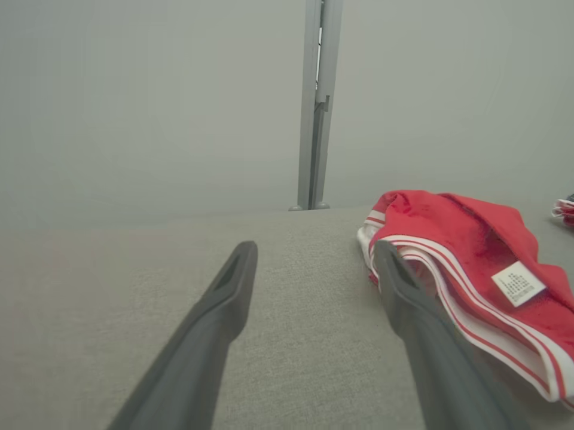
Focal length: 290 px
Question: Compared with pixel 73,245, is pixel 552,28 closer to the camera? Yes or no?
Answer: no

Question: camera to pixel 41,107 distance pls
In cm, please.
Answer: 55.2 cm

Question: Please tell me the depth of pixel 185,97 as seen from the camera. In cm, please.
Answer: 58.8 cm

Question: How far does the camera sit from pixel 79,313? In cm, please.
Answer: 24.9 cm

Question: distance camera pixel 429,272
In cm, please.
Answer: 21.2 cm

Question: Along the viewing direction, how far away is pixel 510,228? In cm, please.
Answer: 21.9 cm

